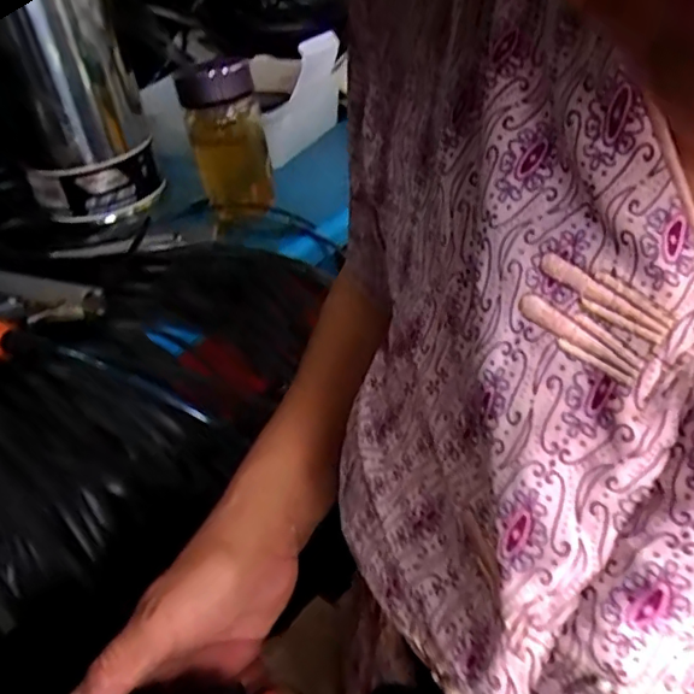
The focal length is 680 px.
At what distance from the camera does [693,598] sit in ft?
0.494

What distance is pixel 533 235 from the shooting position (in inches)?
7.15

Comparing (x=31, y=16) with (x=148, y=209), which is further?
(x=148, y=209)

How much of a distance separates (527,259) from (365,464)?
11.8 centimetres

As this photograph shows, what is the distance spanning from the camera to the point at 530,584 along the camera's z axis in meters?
0.170

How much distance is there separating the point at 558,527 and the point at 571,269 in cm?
6.5

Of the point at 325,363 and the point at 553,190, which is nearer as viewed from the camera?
the point at 553,190

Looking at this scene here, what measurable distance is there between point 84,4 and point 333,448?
551 millimetres

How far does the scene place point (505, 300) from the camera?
185 millimetres

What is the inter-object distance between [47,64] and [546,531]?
0.696 meters

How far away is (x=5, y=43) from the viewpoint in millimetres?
617

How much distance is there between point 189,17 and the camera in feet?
3.824

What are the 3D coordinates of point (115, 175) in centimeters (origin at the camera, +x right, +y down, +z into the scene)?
(-26.0, -19.2, 75.8)

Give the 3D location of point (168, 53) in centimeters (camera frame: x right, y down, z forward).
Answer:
(-28.6, -46.9, 108.3)

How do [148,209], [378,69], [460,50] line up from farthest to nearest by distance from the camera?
[148,209]
[378,69]
[460,50]

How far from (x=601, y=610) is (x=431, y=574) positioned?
6.8cm

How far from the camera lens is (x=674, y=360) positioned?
0.520 feet

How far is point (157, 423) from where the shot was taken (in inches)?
21.31

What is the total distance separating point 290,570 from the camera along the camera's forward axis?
36.4 cm

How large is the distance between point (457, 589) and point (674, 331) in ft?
0.331

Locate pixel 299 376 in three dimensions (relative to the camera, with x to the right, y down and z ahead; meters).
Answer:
(-0.028, 0.018, 0.405)

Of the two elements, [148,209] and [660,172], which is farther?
[148,209]

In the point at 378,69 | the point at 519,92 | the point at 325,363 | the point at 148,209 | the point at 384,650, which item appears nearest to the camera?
the point at 519,92
